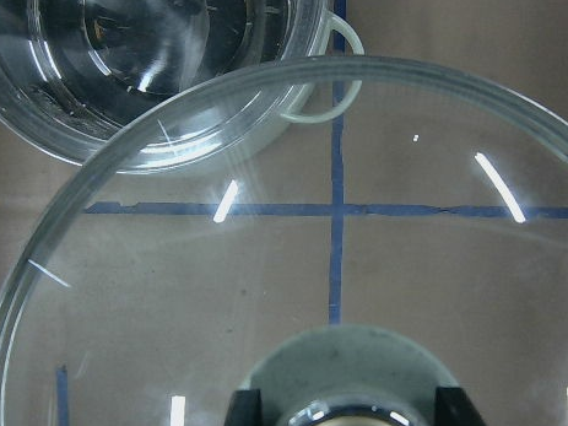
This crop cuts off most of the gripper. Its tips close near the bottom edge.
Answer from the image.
How far must I translate sideways so my jaws align with the lid at <448, 219>, in millimeters? right by 111 millimetres
What's the depth to the pot handle at <340, 26>, in millimeters? 363 millimetres
How much more forward travel do the fingers need to be level with the lid at <448, 219>, in millimeters? 338 millimetres
